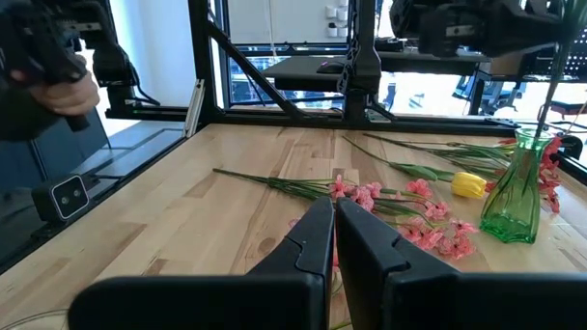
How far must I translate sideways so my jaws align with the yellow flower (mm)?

right 221

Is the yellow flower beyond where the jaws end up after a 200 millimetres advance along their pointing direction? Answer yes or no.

yes

